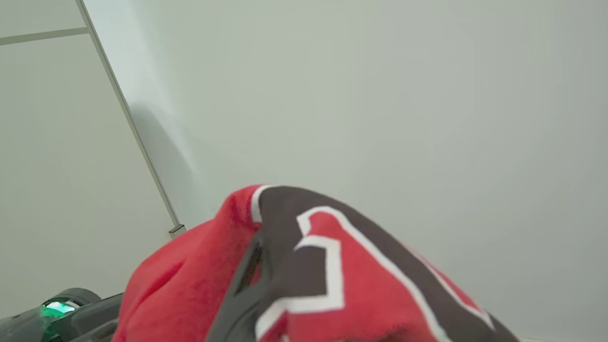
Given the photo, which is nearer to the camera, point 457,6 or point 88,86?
point 457,6

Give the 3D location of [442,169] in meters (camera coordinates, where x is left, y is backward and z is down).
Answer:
(-0.241, -0.641, -0.001)

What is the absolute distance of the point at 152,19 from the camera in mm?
844

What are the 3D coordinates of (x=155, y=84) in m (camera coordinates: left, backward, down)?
(0.371, -0.902, -0.216)

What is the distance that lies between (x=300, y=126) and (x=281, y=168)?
12.7 cm

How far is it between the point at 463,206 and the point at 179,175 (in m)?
0.724

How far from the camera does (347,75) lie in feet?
2.287

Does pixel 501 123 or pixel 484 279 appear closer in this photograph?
pixel 501 123

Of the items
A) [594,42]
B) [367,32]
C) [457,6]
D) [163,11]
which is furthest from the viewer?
[163,11]

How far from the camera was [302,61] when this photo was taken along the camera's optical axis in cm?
74.9

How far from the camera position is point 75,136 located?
64.0 centimetres

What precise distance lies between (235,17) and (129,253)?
1.809ft

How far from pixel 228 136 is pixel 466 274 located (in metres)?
0.605

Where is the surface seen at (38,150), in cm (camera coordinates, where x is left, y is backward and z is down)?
(45.8, -59.3, -3.8)

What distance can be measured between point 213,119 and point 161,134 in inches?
7.09

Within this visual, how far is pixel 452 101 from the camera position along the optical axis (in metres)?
0.595

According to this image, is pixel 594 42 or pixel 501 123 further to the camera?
pixel 501 123

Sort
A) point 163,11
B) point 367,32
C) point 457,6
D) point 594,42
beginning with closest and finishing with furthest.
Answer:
point 594,42 < point 457,6 < point 367,32 < point 163,11

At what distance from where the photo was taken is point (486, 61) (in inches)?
21.59

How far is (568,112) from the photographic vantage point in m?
0.505

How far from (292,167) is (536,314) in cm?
57.0

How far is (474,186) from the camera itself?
0.616m

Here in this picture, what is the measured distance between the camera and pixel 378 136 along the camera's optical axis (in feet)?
2.283
